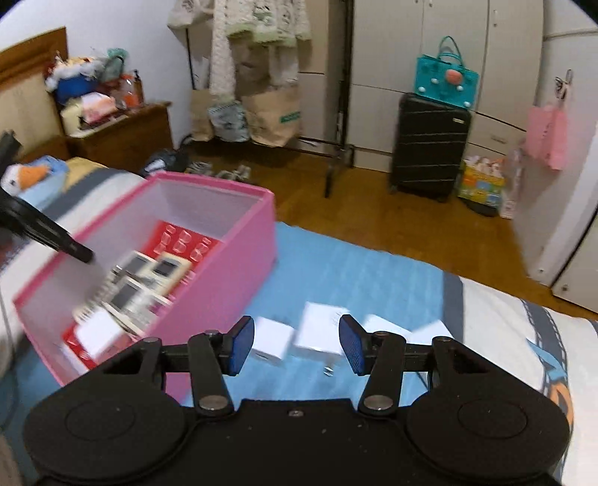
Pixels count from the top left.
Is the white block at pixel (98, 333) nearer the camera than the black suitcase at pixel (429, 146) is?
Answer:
yep
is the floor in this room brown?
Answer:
Yes, the visible floor is a shiny brown.
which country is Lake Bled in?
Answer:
Lake Bled is in Slovenia.
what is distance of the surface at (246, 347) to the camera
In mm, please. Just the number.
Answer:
116
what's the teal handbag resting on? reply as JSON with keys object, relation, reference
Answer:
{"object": "teal handbag", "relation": "on", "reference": "black suitcase"}
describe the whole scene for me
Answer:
A black two-fingered gripper is held over a bed with a blue, white and grey striped cover, where a pink box of assorted items sits beside some small white boxes. Behind the bed there's a brown floor, a rack of hanging clothes, pale cabinets and luggage. A wooden nightstand on the left is piled with odds and ends.
